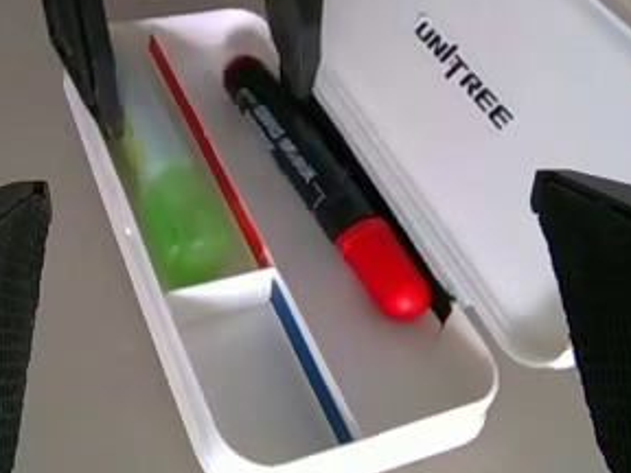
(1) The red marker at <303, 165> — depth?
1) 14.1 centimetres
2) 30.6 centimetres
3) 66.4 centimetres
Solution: 2)
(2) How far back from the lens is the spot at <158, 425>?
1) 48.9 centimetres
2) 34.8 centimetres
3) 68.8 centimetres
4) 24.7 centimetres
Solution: 4)
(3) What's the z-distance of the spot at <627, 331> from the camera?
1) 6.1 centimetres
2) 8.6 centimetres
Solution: 2)
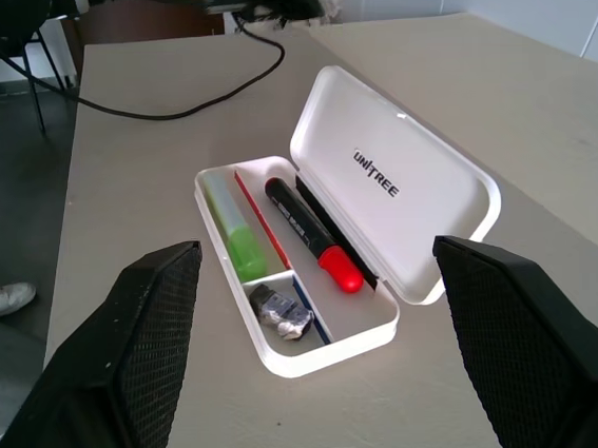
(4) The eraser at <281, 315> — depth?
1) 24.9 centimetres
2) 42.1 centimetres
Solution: 1)
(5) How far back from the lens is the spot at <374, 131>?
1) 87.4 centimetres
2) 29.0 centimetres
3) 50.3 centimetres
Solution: 2)
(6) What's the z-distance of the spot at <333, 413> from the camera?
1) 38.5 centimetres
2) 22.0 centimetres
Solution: 2)
